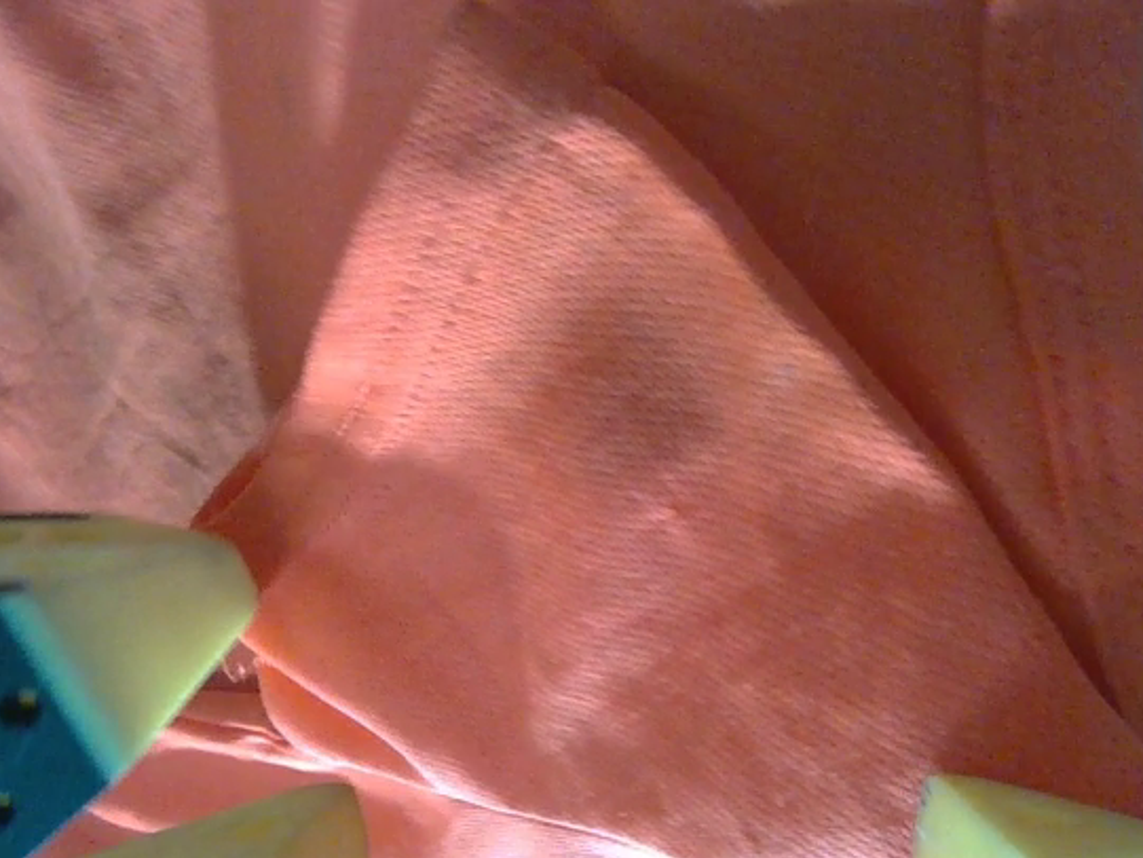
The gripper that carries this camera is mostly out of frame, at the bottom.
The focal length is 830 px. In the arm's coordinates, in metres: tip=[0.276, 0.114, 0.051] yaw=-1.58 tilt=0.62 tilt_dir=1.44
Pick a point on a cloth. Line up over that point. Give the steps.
Cloth: at (725, 480)
Going straight down, the gripper lands at: (759, 698)
Offset right in the image ≈ -0.009 m
Offset up in the image ≈ 0.030 m
Image right, in the arm's axes = (cos(yaw), sin(yaw)) = (cos(-1.58), sin(-1.58)) = (-0.009, -1.000)
Image up, in the arm's axes = (-sin(yaw), cos(yaw)) = (1.000, -0.009)
Move = offset right * image right + offset up * image up = -0.009 * (-0.009, -1.000) + 0.030 * (1.000, -0.009) = (0.030, 0.009) m
Goal = tip + move = (0.276, 0.114) + (0.030, 0.009) = (0.306, 0.123) m
Distance to move = sqrt(0.030^2 + 0.009^2) = 0.031 m
Lined up before the move (within 0.02 m)? 0.031 >= 0.02, so no
